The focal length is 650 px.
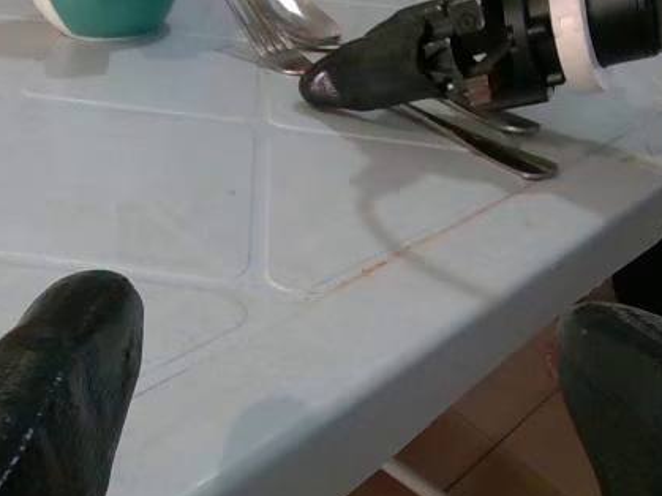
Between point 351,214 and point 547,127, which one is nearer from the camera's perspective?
point 351,214

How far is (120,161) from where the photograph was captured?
0.241 metres

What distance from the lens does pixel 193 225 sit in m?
0.211

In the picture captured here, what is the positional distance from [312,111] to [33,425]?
0.803 feet

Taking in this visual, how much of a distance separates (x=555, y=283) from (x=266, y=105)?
150 mm

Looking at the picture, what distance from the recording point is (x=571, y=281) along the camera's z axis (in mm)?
229

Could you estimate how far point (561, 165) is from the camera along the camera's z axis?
26.9cm

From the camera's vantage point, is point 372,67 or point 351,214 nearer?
point 351,214

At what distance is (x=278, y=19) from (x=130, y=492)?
29.3cm

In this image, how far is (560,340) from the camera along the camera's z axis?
0.103 m

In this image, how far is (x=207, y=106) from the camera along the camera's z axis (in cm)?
28.7

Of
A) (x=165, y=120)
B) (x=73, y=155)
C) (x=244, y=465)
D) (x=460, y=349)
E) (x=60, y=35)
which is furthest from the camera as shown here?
(x=60, y=35)

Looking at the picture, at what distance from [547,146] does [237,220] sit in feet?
0.479

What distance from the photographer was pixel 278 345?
17.0 cm

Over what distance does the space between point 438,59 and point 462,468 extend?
0.868 meters

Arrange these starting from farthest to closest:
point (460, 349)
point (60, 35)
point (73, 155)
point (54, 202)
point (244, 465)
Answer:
1. point (60, 35)
2. point (73, 155)
3. point (54, 202)
4. point (460, 349)
5. point (244, 465)

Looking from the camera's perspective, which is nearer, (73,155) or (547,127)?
(73,155)

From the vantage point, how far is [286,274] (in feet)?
0.641

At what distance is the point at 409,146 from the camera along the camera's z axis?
27.2 cm

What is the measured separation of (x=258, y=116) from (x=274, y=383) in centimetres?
15.6

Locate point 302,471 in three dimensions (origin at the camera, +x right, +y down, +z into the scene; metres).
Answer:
(-0.007, 0.054, 0.152)

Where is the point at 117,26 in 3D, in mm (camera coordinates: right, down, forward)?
(-110, -114, 331)

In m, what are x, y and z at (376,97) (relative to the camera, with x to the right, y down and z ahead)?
(0.019, -0.062, 0.269)
